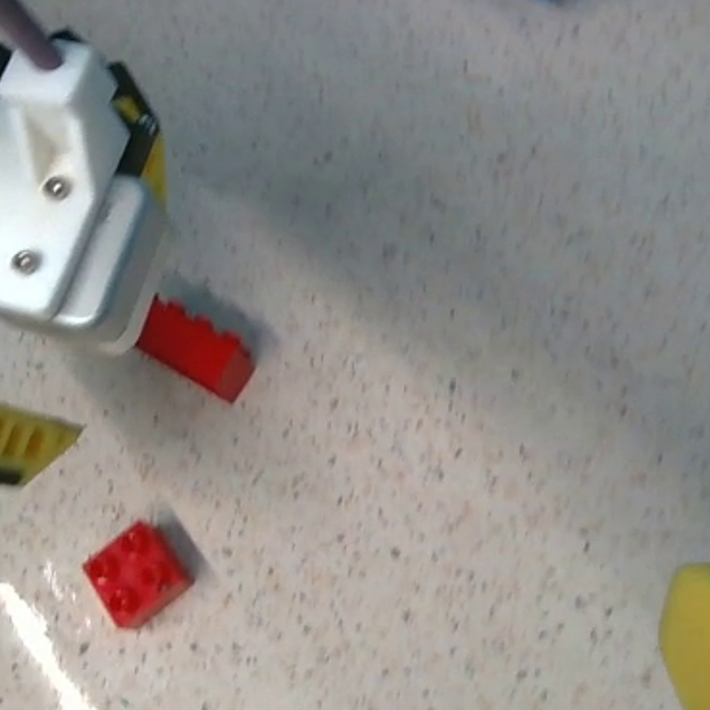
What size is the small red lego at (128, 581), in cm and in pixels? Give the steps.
True size ~ 3.3 cm
Opposite edges: (103, 601), (170, 549)
Size in the image = sqrt((170 - 103)**2 + (601 - 549)**2) = 85 px
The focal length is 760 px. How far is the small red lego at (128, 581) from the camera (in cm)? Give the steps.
Distance from the camera = focal length * true size / size in the image = 760 * 3.3 / 85 = 29.5 cm
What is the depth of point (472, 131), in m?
0.372
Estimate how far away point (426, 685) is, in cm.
28.3
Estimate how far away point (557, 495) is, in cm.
29.8
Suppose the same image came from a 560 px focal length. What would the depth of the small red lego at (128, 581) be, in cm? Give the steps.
Distance from the camera = focal length * true size / size in the image = 560 * 3.3 / 85 = 21.7 cm
